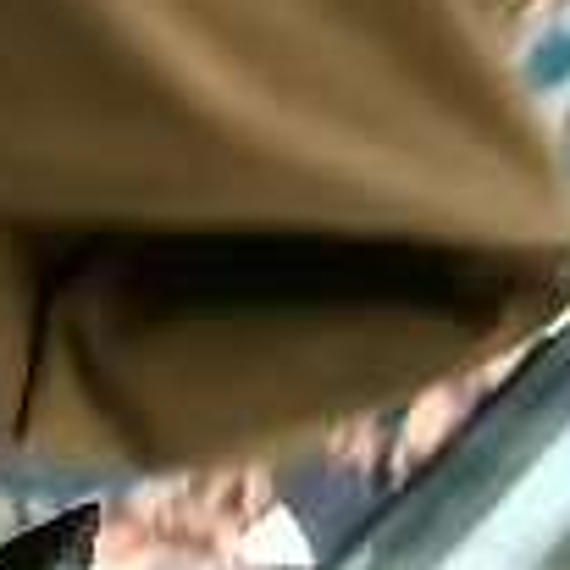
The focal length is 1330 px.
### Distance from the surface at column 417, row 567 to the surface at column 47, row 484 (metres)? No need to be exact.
0.19 m

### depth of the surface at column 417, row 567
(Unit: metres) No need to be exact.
0.53 m

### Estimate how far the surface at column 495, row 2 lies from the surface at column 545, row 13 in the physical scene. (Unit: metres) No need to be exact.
0.04 m

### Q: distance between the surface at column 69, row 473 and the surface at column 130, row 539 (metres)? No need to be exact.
0.04 m

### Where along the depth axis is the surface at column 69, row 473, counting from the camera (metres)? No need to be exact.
0.41 m

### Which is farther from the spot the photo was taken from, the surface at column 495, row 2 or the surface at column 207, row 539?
The surface at column 495, row 2

